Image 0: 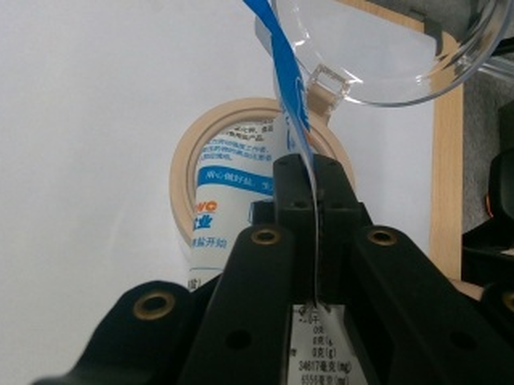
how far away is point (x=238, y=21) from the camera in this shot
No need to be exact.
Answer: 28cm
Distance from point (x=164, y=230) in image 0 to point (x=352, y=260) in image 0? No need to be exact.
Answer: 17cm
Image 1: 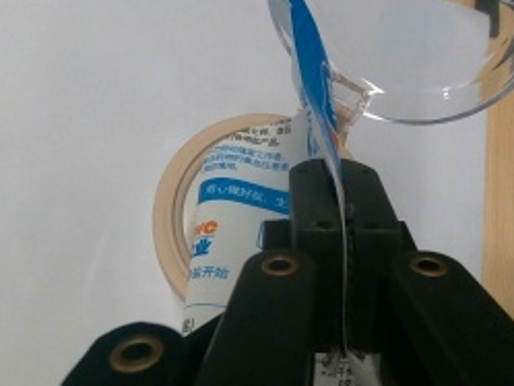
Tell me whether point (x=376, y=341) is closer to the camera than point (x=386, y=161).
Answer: yes
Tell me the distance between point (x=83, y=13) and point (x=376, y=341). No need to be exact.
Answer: 26cm
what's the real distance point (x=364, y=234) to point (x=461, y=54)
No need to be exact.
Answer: 28cm
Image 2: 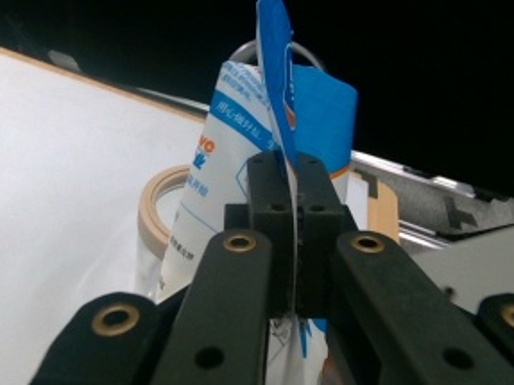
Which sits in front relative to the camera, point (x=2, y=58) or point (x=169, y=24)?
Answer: point (x=2, y=58)
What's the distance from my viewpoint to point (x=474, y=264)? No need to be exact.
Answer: 14cm
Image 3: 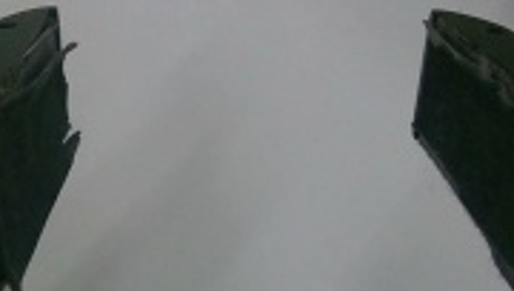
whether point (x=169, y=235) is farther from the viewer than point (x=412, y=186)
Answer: no
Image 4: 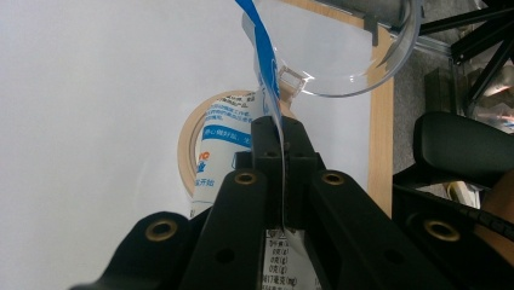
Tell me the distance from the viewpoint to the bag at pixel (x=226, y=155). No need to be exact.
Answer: 12cm
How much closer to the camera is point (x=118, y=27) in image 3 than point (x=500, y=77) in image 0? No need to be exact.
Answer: 109cm
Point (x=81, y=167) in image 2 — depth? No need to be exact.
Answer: 37cm
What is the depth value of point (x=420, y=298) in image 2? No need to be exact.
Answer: 6cm
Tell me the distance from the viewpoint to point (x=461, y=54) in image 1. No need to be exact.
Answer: 31cm
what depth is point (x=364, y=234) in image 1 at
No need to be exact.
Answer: 9cm
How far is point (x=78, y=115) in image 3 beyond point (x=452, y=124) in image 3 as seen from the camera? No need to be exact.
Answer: 6cm
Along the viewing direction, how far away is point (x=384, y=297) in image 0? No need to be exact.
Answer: 6cm
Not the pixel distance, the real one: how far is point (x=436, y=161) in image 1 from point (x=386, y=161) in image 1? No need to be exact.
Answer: 4cm
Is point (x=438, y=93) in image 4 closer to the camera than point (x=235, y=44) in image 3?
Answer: no
